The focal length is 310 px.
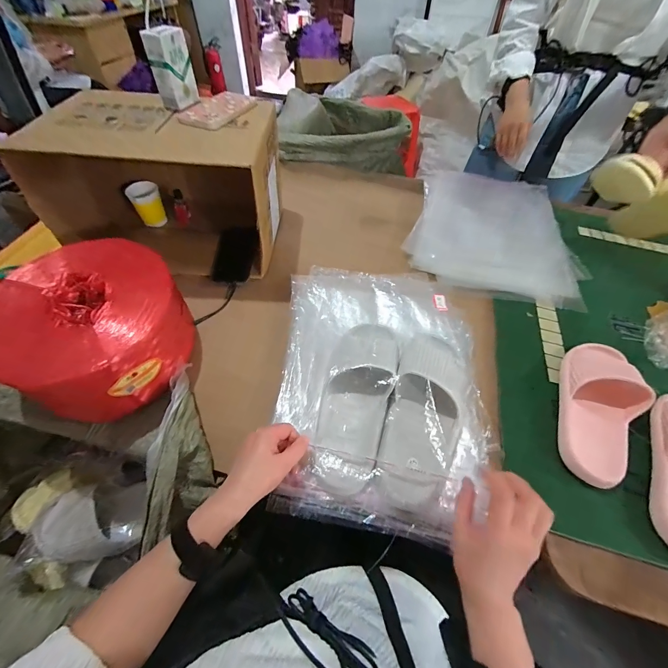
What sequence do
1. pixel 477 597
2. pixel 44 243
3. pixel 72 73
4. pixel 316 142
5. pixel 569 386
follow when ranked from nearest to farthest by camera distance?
1. pixel 477 597
2. pixel 569 386
3. pixel 44 243
4. pixel 316 142
5. pixel 72 73

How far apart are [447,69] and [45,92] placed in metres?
2.373

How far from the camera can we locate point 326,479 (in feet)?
1.364

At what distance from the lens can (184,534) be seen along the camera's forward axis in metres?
0.353

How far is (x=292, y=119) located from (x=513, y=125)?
72.1 cm

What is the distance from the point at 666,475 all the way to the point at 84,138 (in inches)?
43.31

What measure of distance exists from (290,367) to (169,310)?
0.210 meters

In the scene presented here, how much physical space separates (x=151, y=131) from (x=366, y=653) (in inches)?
34.06

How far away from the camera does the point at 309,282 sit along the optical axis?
0.645 m

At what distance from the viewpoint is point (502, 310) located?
0.666 m

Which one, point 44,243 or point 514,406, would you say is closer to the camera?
point 514,406

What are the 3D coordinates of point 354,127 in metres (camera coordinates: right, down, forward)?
(0.089, -0.879, 1.322)

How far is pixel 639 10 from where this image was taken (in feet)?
2.297

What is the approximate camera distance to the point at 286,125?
3.596 feet

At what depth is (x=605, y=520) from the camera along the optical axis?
0.424 metres

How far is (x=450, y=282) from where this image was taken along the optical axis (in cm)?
69.7

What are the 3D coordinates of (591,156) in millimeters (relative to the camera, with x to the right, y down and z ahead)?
(805, -557, 971)

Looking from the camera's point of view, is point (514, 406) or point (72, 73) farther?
point (72, 73)

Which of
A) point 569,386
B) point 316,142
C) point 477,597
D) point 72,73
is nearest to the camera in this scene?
point 477,597

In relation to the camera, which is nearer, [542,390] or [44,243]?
[542,390]

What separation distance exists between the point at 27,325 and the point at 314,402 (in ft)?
1.463

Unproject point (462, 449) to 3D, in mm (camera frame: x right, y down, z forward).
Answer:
(192, 173, 463)

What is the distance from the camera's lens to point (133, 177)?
28.79 inches
